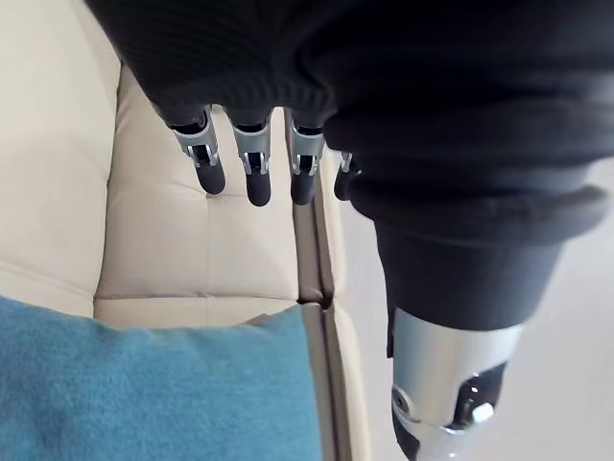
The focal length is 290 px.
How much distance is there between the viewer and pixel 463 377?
0.224 feet

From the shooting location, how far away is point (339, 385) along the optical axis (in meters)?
0.496

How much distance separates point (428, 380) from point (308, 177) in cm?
14.0

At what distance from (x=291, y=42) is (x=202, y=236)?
45.6 cm

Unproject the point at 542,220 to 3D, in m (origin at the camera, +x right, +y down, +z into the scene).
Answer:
(0.040, -0.003, 0.050)

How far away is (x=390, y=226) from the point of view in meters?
0.064

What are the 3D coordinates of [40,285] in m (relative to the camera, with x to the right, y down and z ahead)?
(-0.306, 0.052, 0.324)

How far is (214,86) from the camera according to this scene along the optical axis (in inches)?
2.94

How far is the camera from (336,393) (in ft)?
1.604

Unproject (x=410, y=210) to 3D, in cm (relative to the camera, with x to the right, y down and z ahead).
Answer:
(1.9, -0.6, 5.9)

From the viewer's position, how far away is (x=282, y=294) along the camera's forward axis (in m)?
0.491

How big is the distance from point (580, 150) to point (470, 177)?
16 millimetres

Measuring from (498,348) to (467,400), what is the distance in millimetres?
17

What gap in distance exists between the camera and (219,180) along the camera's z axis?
0.176 metres

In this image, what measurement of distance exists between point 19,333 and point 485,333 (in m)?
0.194

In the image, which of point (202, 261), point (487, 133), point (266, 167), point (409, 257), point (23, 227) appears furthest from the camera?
point (202, 261)

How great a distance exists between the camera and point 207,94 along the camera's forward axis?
79mm

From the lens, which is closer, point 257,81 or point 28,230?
point 257,81

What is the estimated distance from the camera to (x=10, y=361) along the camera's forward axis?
0.128 m

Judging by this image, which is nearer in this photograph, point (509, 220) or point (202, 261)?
point (509, 220)

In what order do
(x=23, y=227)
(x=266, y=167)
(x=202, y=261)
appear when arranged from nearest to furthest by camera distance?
(x=266, y=167) < (x=23, y=227) < (x=202, y=261)

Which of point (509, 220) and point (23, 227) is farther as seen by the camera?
point (23, 227)

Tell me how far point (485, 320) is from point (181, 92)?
0.094 m
